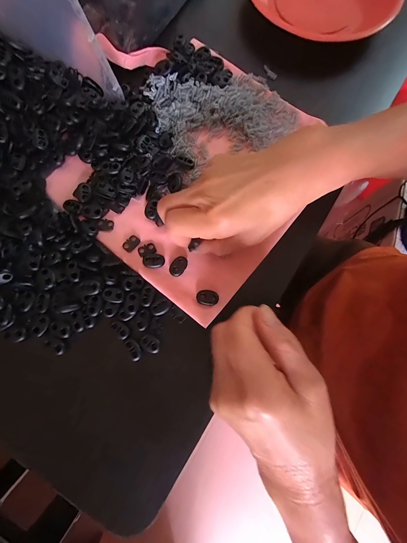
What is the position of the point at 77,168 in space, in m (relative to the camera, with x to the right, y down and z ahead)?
(-0.138, -0.113, 0.264)

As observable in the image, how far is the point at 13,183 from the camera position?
0.251m

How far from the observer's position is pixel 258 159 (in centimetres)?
19.3

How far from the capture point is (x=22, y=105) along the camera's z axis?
244 mm

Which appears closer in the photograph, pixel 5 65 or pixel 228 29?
pixel 5 65

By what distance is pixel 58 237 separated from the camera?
0.778 ft

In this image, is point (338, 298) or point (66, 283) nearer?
point (66, 283)

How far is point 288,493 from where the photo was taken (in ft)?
0.531

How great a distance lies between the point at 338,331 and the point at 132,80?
1.356ft

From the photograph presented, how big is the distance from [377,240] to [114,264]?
64.2 centimetres

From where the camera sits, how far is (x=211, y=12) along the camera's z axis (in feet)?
1.293

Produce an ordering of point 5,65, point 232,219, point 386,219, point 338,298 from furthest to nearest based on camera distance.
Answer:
1. point 386,219
2. point 338,298
3. point 5,65
4. point 232,219

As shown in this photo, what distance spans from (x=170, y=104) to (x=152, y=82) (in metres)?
0.031

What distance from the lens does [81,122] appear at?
0.825ft

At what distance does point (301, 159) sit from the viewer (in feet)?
0.600

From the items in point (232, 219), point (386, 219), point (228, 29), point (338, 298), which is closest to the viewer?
point (232, 219)

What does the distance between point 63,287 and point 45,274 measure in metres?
0.021

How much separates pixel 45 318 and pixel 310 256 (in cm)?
43.7

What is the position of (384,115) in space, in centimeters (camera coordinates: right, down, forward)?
(15.1, -13.0, 20.0)

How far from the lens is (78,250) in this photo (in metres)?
0.239

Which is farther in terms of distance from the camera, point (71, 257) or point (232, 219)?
point (71, 257)

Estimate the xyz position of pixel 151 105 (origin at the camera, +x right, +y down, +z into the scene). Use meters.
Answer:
(-0.059, -0.186, 0.269)

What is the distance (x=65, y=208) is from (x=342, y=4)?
0.474 metres
